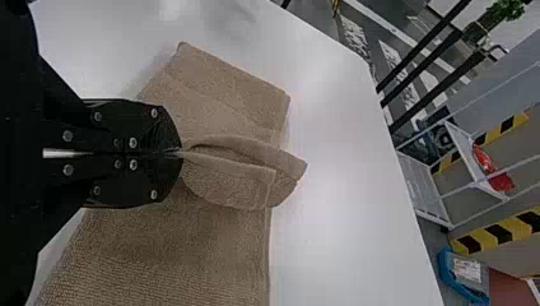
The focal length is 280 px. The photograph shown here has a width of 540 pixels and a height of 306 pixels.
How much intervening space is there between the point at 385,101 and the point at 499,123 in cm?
80.7

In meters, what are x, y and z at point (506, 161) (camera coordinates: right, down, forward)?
(1.537, 0.063, 1.813)

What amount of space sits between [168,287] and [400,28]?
254.79 inches

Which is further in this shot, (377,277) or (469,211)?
(469,211)

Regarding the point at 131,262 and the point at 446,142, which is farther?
the point at 446,142

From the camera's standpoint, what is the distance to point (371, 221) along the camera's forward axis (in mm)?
389

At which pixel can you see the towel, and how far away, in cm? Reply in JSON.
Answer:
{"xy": [223, 249], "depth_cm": 25.1}

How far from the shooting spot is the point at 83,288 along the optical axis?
187 mm

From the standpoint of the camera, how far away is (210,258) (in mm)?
241

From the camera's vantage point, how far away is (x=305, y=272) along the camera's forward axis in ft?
0.95

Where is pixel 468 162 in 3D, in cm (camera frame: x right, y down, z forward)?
(115.5, 6.4, 163.3)

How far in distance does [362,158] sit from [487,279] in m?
1.79

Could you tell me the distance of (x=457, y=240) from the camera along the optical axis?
6.196 feet

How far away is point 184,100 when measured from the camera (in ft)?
1.09

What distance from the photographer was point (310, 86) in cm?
53.2

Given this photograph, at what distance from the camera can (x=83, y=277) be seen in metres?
0.19

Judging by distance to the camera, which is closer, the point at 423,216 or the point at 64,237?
the point at 64,237

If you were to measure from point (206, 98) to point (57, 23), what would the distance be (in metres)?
0.19
